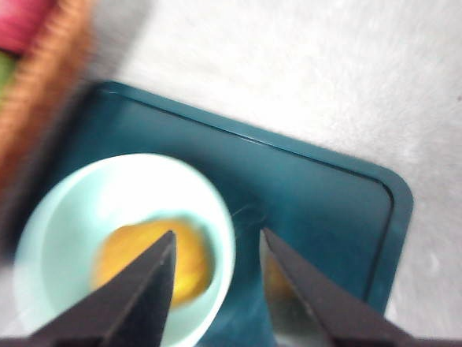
fingertip centering move for the yellowish fruit at (x=192, y=261)	Left by 15 mm and down by 65 mm
the yellowish fruit at (x=192, y=261) distance along gripper axis	74 mm
